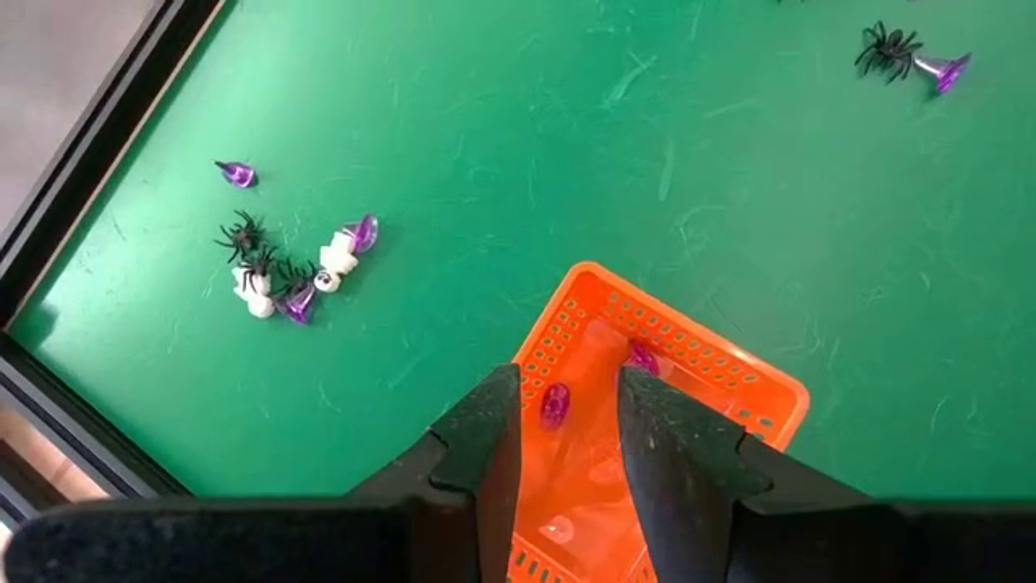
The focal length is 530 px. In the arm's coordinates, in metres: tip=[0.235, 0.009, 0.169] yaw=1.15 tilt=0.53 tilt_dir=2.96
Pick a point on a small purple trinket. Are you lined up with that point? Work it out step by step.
Small purple trinket: at (556, 404)
Where the gripper would land: (588, 385)
Error right in the picture ≈ -0.017 m
Error up in the picture ≈ -0.010 m
Picture right, in the arm's axes = (cos(yaw), sin(yaw)) = (cos(1.15), sin(1.15)) = (0.408, 0.913)
Picture up, in the arm's axes = (-sin(yaw), cos(yaw)) = (-0.913, 0.408)
Move = error right × picture right + error up × picture up = -0.017 × (0.408, 0.913) + (-0.010) × (-0.913, 0.408) = (0.002, -0.020) m
Target = tip + move = (0.235, 0.009) + (0.002, -0.020) = (0.237, -0.011) m
Distance to move = √(0.002² + (-0.020)²) = 0.02010 m
Lined up (within 0.02 m)? 0.02010 ≥ 0.02, so no
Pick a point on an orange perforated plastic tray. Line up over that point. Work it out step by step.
Orange perforated plastic tray: at (577, 543)
Where the gripper would land: (588, 385)
Error right in the picture ≈ -0.007 m
Error up in the picture ≈ -0.082 m
Picture right, in the arm's axes = (cos(yaw), sin(yaw)) = (cos(1.15), sin(1.15)) = (0.408, 0.913)
Picture up, in the arm's axes = (-sin(yaw), cos(yaw)) = (-0.913, 0.408)
Move = error right × picture right + error up × picture up = -0.007 × (0.408, 0.913) + (-0.082) × (-0.913, 0.408) = (0.072, -0.040) m
Target = tip + move = (0.235, 0.009) + (0.072, -0.040) = (0.307, -0.031) m
Distance to move = √(0.072² + (-0.040)²) = 0.082 m
Lined up to begin with (within 0.02 m)? 0.082 ≥ 0.02, so no
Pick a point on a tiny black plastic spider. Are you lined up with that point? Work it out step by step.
Tiny black plastic spider: at (891, 49)
Where the gripper would land: (588, 385)
Error right in the picture ≈ 0.165 m
Error up in the picture ≈ 0.176 m
Picture right, in the arm's axes = (cos(yaw), sin(yaw)) = (cos(1.15), sin(1.15)) = (0.408, 0.913)
Picture up, in the arm's axes = (-sin(yaw), cos(yaw)) = (-0.913, 0.408)
Move = error right × picture right + error up × picture up = 0.165 × (0.408, 0.913) + 0.176 × (-0.913, 0.408) = (-0.093, 0.222) m
Target = tip + move = (0.235, 0.009) + (-0.093, 0.222) = (0.142, 0.231) m
Distance to move = √((-0.093)² + 0.222²) = 0.241 m
Lined up (within 0.02 m)? 0.241 ≥ 0.02, so no
